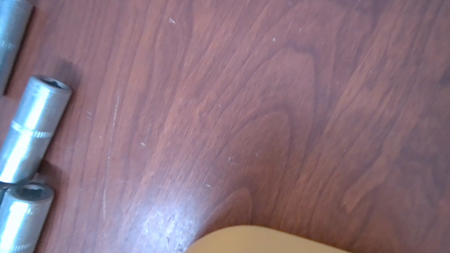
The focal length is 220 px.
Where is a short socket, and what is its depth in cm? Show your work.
Location: (47, 93)
Edge pixels: (10, 182), (53, 79)
Apparent size = sqrt((53 - 10)**2 + (182 - 79)**2) = 112 px
True size ~ 5.1 cm
Distance = focal length * true size / apparent size = 220 * 5.1 / 112 = 10.0 cm
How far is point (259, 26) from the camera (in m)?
0.095
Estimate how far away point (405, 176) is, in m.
0.096
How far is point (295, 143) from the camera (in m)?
0.098
